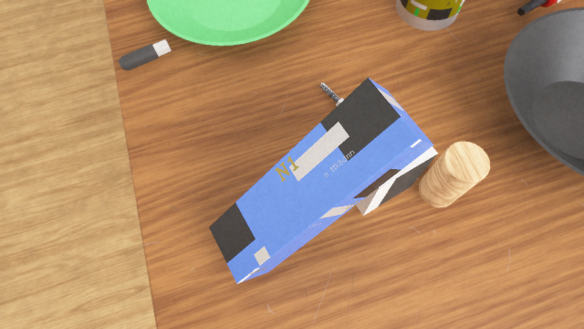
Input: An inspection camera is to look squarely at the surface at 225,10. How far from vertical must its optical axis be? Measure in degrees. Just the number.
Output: 0
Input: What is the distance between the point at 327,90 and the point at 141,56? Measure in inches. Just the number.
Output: 7.8
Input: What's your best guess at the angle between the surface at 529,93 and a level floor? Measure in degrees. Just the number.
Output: 44
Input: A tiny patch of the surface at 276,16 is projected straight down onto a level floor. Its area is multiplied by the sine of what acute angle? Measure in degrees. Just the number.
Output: 64
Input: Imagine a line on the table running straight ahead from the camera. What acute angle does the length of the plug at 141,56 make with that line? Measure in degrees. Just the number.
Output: 65
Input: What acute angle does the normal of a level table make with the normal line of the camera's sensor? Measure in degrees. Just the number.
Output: 24
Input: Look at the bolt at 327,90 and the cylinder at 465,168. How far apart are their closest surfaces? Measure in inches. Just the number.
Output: 4.0
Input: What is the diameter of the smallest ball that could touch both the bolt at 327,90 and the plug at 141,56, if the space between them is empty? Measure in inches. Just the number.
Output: 6.6
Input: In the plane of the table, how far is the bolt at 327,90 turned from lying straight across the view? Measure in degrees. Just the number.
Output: 51
